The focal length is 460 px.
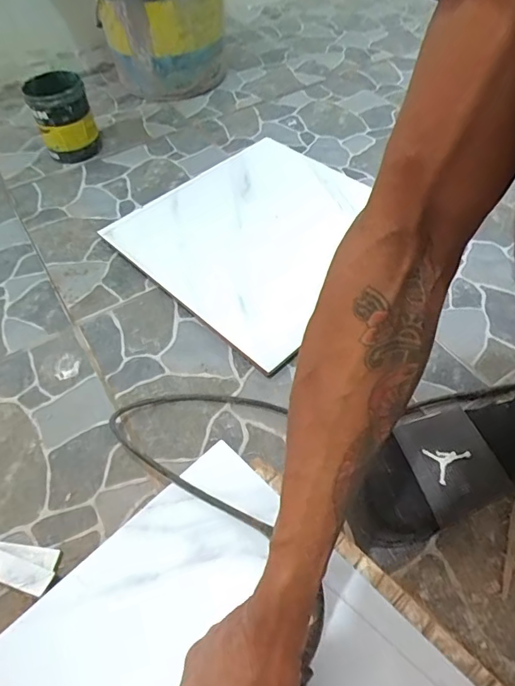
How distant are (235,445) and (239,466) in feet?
0.165

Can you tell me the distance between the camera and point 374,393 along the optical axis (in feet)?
0.912

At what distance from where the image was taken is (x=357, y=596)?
408 mm

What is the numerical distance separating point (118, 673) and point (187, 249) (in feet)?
1.866

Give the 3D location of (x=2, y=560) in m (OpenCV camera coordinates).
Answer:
(-0.253, 0.216, 0.453)

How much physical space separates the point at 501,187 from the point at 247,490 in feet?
1.170

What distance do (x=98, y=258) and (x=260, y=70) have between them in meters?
0.735

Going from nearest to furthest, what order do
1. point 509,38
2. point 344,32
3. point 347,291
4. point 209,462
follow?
point 509,38 < point 347,291 < point 209,462 < point 344,32

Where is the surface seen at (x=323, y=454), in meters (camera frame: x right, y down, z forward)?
(0.041, 0.069, 0.283)

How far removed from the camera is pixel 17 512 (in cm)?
49.8

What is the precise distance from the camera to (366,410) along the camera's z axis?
0.917ft

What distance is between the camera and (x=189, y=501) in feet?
1.518

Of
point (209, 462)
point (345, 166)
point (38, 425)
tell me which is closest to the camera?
point (209, 462)

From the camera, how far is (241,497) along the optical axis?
46.6cm

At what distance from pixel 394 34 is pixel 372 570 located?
138.5 centimetres

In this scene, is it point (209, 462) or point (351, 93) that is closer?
point (209, 462)

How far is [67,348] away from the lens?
62.8 cm

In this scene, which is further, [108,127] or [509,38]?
[108,127]

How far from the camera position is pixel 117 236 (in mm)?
750

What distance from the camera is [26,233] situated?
2.593 feet

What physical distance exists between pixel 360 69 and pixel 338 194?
541 millimetres

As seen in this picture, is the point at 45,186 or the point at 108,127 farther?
the point at 108,127

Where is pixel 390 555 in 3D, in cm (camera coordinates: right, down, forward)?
(13.3, 21.2, 45.7)
